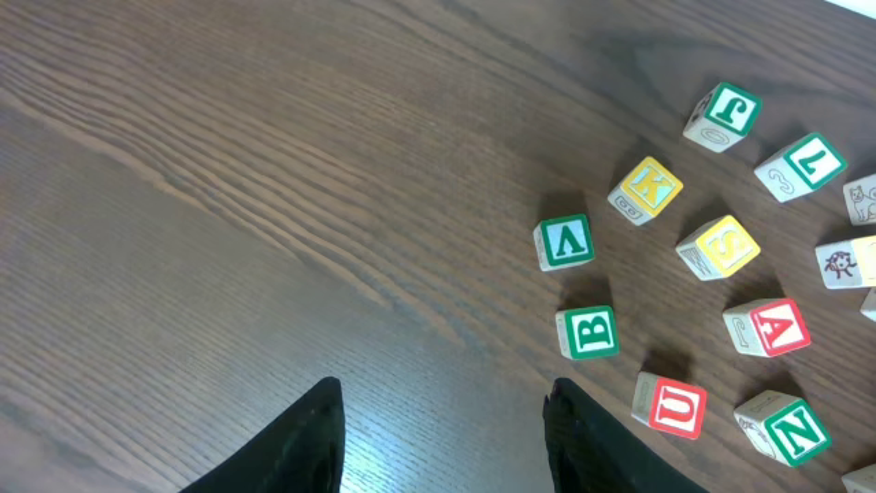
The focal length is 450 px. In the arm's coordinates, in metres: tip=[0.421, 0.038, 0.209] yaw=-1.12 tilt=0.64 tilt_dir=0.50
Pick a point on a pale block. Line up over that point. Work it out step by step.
Pale block: at (561, 234)
Spot straight below the gripper: (450, 351)
Error right in the image ≈ 0.071 m
Error up in the image ≈ 0.076 m
Image right, in the arm's axes = (cos(yaw), sin(yaw)) = (cos(-1.12), sin(-1.12)) = (0.436, -0.900)
Image up, in the arm's axes = (-sin(yaw), cos(yaw)) = (0.900, 0.436)
Move = error right · image right + error up · image up = 0.071 · (0.436, -0.900) + 0.076 · (0.900, 0.436) = (0.099, -0.031) m
New position = tip + move = (0.421, 0.038) + (0.099, -0.031) = (0.520, 0.007) m
Length of the move = √(0.099² + (-0.031)²) = 0.104 m
Lined up before moving (within 0.02 m)? 0.104 ≥ 0.02, so no
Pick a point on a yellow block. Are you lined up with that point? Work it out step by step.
Yellow block: at (728, 245)
Spot straight below the gripper: (450, 351)
Error right in the image ≈ 0.175 m
Error up in the image ≈ 0.068 m
Image right, in the arm's axes = (cos(yaw), sin(yaw)) = (cos(-1.12), sin(-1.12)) = (0.436, -0.900)
Image up, in the arm's axes = (-sin(yaw), cos(yaw)) = (0.900, 0.436)
Move = error right · image right + error up · image up = 0.175 · (0.436, -0.900) + 0.068 · (0.900, 0.436) = (0.138, -0.128) m
New position = tip + move = (0.421, 0.038) + (0.138, -0.128) = (0.559, -0.090) m
Length of the move = √(0.138² + (-0.128)²) = 0.188 m
Lined up (within 0.02 m)? 0.188 ≥ 0.02, so no
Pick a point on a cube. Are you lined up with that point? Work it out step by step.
Cube: at (776, 419)
Spot straight below the gripper: (450, 351)
Error right in the image ≈ 0.193 m
Error up in the image ≈ -0.037 m
Image right, in the arm's axes = (cos(yaw), sin(yaw)) = (cos(-1.12), sin(-1.12)) = (0.436, -0.900)
Image up, in the arm's axes = (-sin(yaw), cos(yaw)) = (0.900, 0.436)
Move = error right · image right + error up · image up = 0.193 · (0.436, -0.900) + (-0.037) · (0.900, 0.436) = (0.051, -0.190) m
New position = tip + move = (0.421, 0.038) + (0.051, -0.190) = (0.472, -0.152) m
Length of the move = √(0.051² + (-0.190)²) = 0.197 m
Lined up (within 0.02 m)? 0.197 ≥ 0.02, so no
